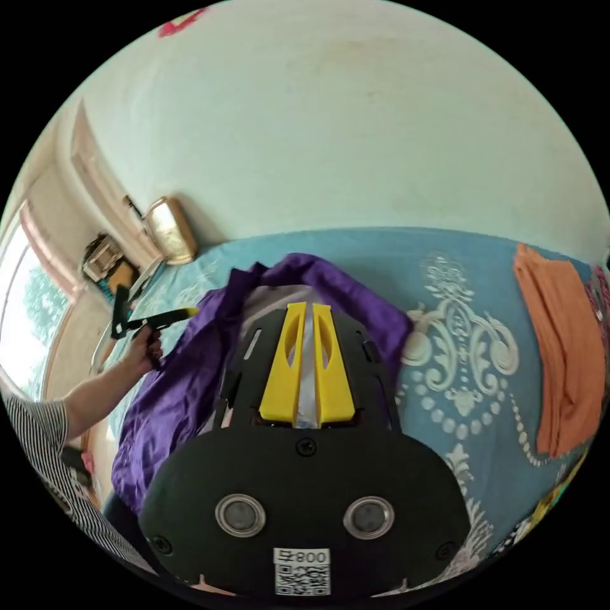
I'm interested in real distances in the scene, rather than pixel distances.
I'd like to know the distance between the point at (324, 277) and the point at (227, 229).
About 21.5 in.
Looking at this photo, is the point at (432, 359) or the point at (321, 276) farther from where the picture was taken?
The point at (321, 276).
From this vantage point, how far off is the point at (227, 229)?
About 24.9 in.
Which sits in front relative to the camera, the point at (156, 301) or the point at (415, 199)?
The point at (415, 199).
